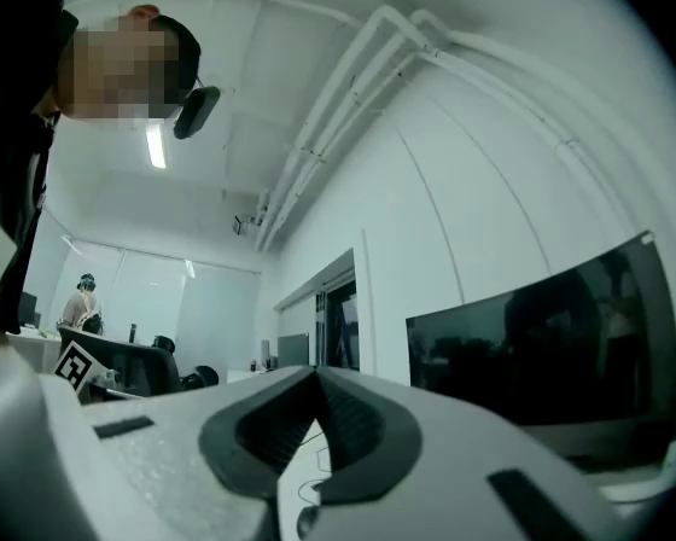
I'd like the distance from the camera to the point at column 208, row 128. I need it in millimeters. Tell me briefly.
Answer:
The point at column 208, row 128 appears at a camera distance of 1722 millimeters.
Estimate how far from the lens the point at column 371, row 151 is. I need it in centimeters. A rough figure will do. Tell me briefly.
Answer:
The point at column 371, row 151 is at a depth of 127 centimeters.
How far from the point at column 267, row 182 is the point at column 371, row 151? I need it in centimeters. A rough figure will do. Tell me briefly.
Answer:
The point at column 371, row 151 and the point at column 267, row 182 are 206 centimeters apart.
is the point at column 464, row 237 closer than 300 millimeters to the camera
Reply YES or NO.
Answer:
NO
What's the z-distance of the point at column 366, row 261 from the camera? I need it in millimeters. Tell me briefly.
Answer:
The range from the camera to the point at column 366, row 261 is 1081 millimeters.
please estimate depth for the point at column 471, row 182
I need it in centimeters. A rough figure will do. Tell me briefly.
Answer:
In this image, the depth of the point at column 471, row 182 is roughly 62 centimeters.
